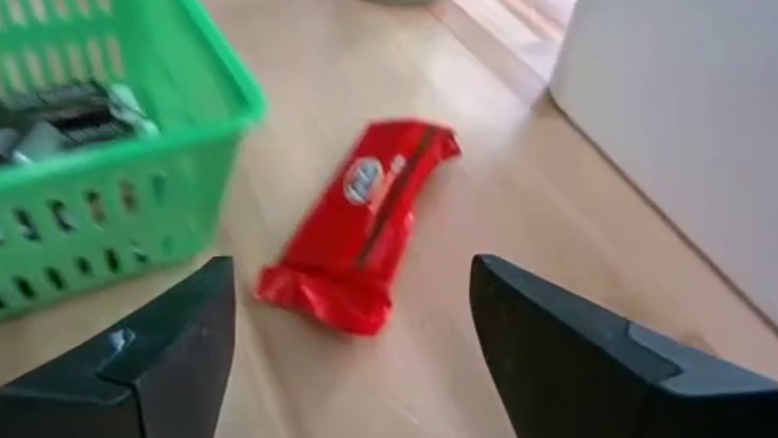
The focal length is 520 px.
the white basket @ column 719, row 120 or the green basket @ column 5, row 257 closer to end-of-arm tool: the green basket
depth of the red-wrapped bar: 149 millimetres
